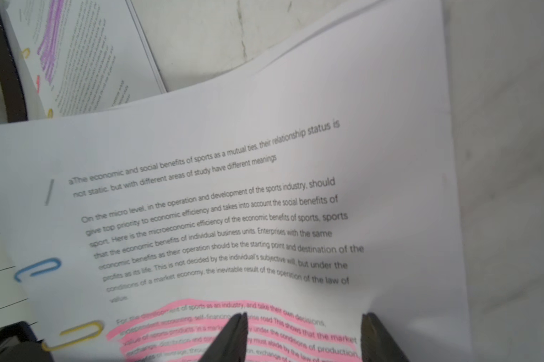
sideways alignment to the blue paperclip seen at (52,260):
left: 16 centimetres
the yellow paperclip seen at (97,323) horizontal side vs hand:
left
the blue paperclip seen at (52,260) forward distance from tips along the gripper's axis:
5 centimetres
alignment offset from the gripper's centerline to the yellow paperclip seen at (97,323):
left: 14 centimetres and down: 5 centimetres
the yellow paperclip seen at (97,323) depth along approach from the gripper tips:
4 centimetres
